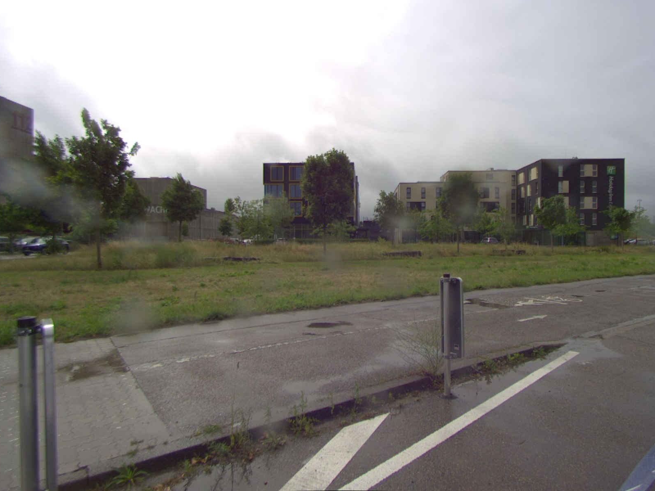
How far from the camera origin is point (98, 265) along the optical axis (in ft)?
62.0

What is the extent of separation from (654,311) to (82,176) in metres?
20.3

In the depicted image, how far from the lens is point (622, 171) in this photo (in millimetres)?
74906

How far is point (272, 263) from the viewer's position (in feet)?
69.1

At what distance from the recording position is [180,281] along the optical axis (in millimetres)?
11915

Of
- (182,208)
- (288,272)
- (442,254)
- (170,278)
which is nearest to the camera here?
(170,278)

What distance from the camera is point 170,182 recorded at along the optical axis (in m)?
52.9

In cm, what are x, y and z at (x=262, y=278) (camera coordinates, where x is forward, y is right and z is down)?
(1353, -213, 107)

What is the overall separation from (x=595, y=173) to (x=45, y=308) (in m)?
88.8

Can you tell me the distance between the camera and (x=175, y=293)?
10.2m

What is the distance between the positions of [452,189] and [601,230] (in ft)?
201

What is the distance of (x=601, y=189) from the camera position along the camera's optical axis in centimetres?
7522

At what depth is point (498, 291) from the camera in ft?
34.4

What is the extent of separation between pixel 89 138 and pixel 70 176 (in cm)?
188

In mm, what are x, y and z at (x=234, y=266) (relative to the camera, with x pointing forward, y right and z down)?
(19437, -4365, 958)

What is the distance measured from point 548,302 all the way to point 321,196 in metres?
18.0

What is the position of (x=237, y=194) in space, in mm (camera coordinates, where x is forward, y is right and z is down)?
(41033, -8976, -4886)

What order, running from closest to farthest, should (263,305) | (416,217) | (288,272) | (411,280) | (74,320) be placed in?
(74,320), (263,305), (411,280), (288,272), (416,217)

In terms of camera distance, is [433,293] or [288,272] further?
[288,272]

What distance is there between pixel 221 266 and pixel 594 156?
80.6 meters

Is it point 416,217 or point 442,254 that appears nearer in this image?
point 442,254

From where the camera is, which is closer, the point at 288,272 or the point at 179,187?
the point at 288,272

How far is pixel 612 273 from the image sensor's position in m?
14.9
